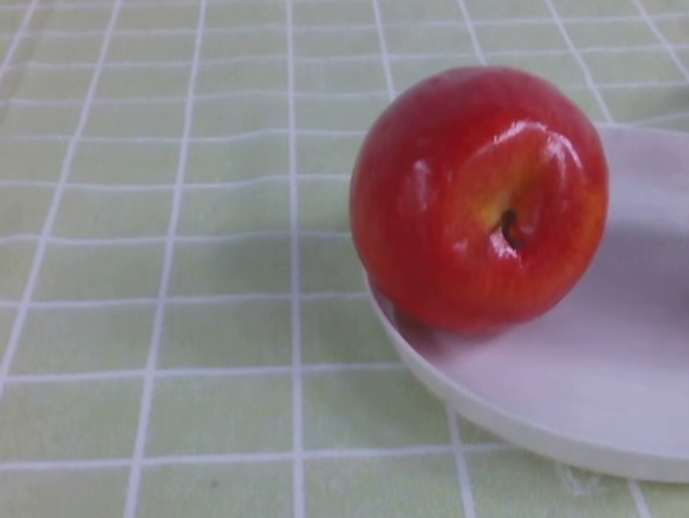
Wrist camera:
### Any idea how wide the red apple located at (480, 188) is in cm?
7.7 centimetres

### At what distance from the camera does the red apple located at (480, 188) appear in cm?
28.1 centimetres

### Distance, the white plate located at (637, 381) to the red apple located at (480, 188) in cm?
8.3 centimetres

